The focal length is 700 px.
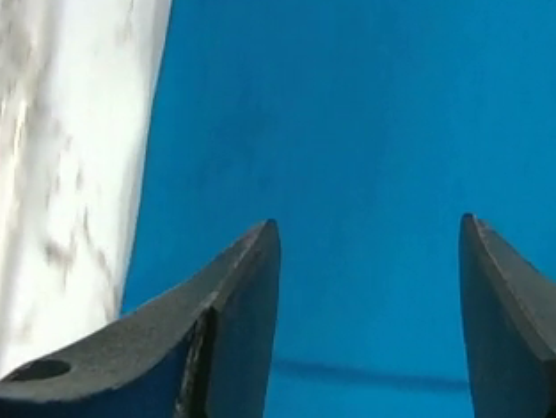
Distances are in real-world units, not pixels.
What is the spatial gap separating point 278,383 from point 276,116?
0.125m

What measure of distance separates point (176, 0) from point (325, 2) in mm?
65

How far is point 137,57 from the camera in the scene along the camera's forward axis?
295 millimetres

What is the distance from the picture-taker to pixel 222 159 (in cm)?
30.9

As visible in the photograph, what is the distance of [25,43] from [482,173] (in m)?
0.213

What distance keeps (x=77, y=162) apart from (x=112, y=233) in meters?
0.033

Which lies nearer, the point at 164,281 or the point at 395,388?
the point at 164,281

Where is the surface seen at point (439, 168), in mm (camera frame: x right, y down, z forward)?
(79, -20, 333)

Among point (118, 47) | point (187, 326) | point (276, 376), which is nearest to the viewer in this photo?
point (187, 326)

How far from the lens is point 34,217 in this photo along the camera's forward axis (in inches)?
11.78

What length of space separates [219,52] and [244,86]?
18 millimetres

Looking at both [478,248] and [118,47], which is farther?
[118,47]

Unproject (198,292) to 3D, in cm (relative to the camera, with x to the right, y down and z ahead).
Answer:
(-1.1, 1.2, 10.6)

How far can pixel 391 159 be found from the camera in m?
0.326

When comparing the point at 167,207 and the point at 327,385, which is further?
the point at 327,385

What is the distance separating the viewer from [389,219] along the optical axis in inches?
13.05

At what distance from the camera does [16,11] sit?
0.282 metres

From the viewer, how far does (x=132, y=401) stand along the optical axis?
0.067 meters

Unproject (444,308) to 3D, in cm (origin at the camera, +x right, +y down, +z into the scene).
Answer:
(8.4, 5.0, 34.8)

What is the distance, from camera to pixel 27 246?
301 millimetres

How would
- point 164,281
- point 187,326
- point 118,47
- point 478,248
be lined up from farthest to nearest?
point 164,281, point 118,47, point 478,248, point 187,326

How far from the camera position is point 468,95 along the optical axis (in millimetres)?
329
